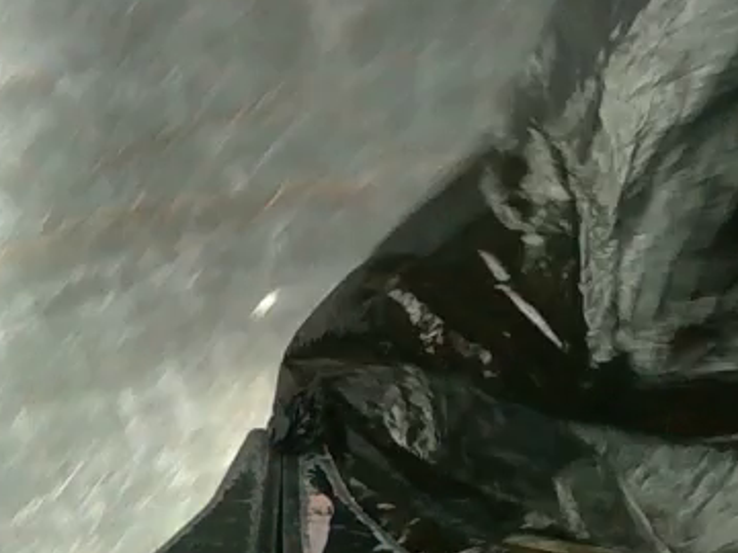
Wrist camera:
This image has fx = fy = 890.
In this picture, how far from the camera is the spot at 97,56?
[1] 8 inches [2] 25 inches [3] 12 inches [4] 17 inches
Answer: [1]
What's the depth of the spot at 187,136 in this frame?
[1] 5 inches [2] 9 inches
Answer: [2]
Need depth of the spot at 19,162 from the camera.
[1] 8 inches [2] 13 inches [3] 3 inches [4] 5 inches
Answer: [1]
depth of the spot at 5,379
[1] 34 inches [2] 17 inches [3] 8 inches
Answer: [3]
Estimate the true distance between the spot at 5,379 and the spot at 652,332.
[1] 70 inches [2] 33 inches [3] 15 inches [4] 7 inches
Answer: [4]
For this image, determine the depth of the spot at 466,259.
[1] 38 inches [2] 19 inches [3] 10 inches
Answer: [3]
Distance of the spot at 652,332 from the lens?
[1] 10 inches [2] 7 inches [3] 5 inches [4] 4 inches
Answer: [1]
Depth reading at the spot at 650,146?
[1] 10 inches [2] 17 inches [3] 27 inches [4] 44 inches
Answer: [1]
